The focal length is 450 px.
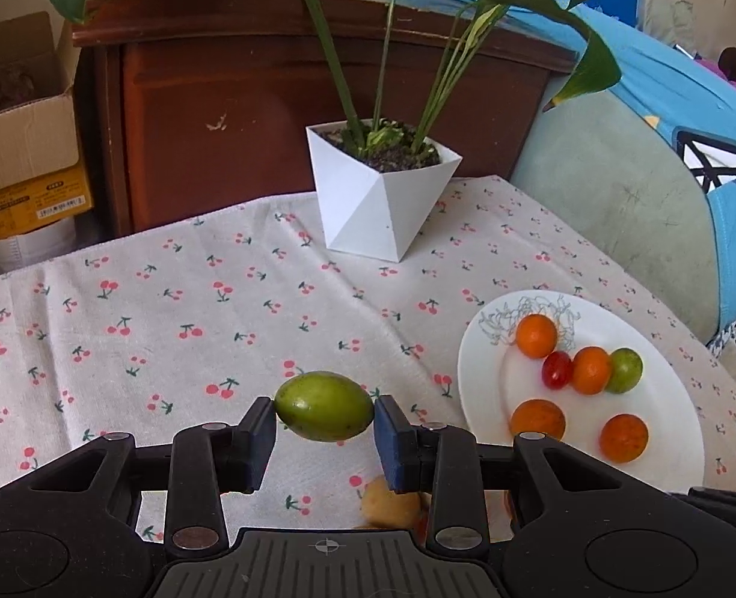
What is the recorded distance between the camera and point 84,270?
26.1cm

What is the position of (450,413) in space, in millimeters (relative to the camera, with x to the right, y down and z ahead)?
(48, 65, 251)

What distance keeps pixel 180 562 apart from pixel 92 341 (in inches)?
8.62

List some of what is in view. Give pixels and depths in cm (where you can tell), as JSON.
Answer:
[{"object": "yellowish fruit", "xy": [390, 503]}, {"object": "green oval fruit", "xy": [323, 405], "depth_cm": 13.5}, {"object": "brown wooden cabinet", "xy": [297, 88], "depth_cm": 29.6}, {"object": "cardboard box", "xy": [21, 142], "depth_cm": 28.9}, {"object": "cushioned chair", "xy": [628, 197], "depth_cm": 43.3}, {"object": "leafy plant", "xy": [388, 136], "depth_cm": 29.8}]

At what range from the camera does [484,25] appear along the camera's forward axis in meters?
0.253

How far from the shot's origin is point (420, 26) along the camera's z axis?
0.292 metres

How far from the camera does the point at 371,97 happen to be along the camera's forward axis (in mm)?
338

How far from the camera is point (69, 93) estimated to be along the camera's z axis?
0.301m

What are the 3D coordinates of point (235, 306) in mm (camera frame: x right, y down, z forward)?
(-83, 5, 275)

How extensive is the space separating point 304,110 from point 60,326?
0.229 metres

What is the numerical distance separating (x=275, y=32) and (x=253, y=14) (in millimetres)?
21

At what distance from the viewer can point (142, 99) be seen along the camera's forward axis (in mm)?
238

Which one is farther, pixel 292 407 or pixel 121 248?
pixel 121 248

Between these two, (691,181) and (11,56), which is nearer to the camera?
(691,181)

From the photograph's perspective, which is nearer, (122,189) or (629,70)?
(122,189)

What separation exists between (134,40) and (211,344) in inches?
7.28

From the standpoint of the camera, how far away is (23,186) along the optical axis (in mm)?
327

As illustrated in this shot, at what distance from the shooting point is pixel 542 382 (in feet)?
0.911
